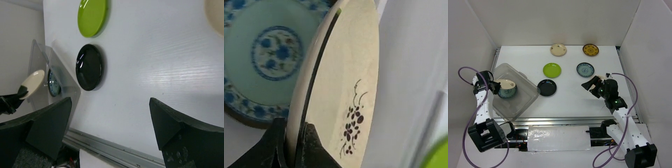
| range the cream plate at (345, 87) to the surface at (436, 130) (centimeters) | 31.3 |
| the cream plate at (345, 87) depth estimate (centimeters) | 19.6 |
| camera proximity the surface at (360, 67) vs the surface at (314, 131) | surface at (314, 131) |
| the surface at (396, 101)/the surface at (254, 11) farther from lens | surface at (396, 101) |
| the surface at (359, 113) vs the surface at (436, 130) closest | surface at (359, 113) |
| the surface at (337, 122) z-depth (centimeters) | 19.5 |
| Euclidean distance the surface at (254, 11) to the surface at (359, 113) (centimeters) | 13.0 |
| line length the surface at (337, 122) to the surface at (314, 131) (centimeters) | 7.1 |
